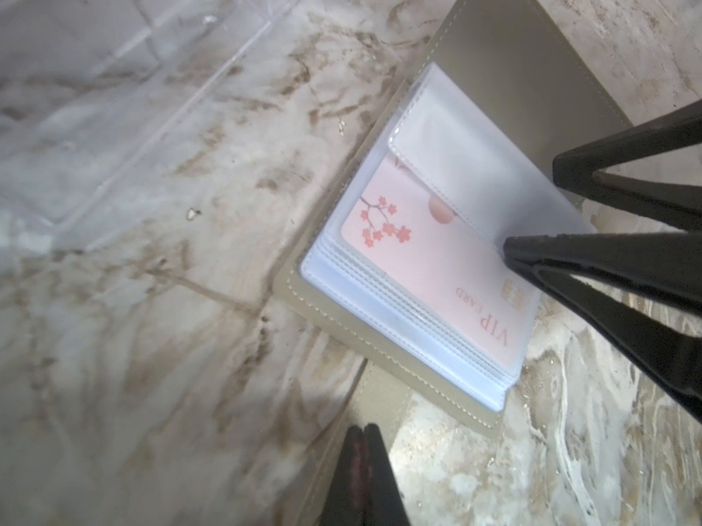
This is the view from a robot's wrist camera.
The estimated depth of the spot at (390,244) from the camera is 0.104 meters.
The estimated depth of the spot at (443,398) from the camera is 0.110 meters.
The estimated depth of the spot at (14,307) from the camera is 0.076 meters.
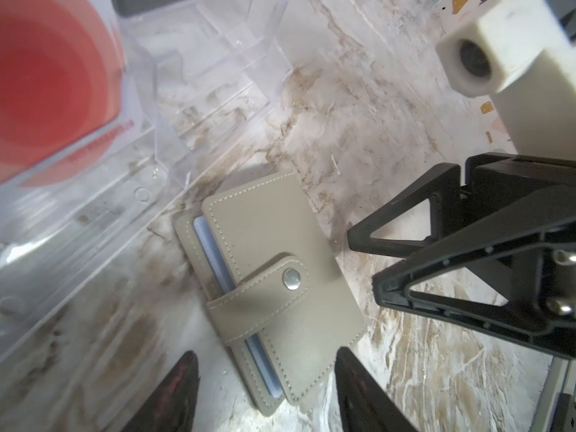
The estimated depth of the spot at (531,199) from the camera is 0.110 meters.
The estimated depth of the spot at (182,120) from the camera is 0.139 meters.
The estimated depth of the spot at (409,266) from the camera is 0.117 meters.
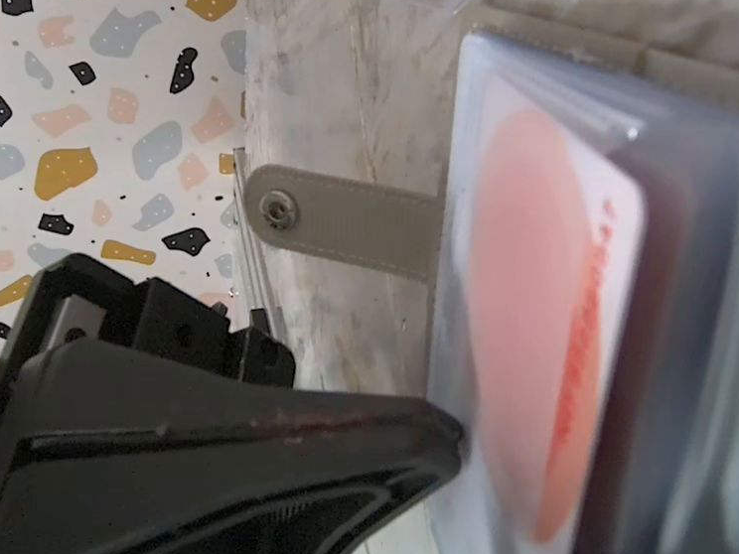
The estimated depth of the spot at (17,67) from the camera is 0.586 meters.
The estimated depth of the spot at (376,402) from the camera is 0.116 meters.
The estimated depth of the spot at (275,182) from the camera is 0.172 meters.
